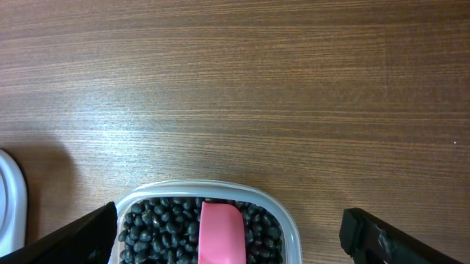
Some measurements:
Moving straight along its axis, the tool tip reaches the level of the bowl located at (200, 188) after 8.3 cm.
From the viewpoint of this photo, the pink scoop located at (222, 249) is 17.5 cm away.
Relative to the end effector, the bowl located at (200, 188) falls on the left.
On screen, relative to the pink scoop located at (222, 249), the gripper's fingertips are higher.
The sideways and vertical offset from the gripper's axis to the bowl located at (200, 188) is 2.6 cm left and 4.9 cm down.
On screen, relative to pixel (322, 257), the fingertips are higher.
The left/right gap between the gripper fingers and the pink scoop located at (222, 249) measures 0.7 cm left.
